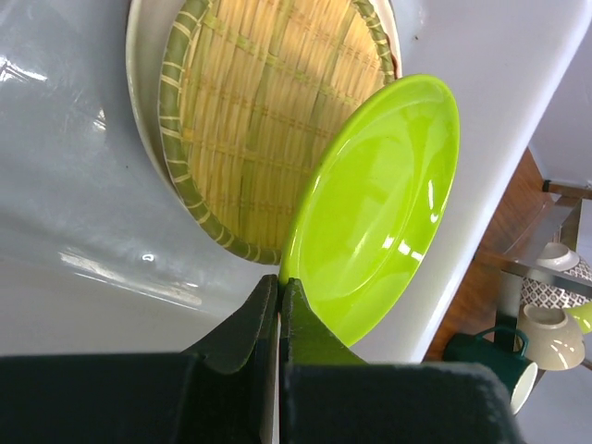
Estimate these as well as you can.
the point at (312, 136) depth from viewpoint - 9.3 in
the point at (519, 401) camera distance - 20.4 in
deeper object, the point at (143, 313) vs the point at (88, 223) - the point at (143, 313)
the point at (128, 110) camera distance - 8.1 in
greater camera distance (the point at (141, 82), the point at (492, 241)) - the point at (492, 241)
Euclidean the point at (492, 241)–the point at (519, 401) - 9.4 in
the point at (143, 313) to the point at (88, 223) dist - 2.8 in
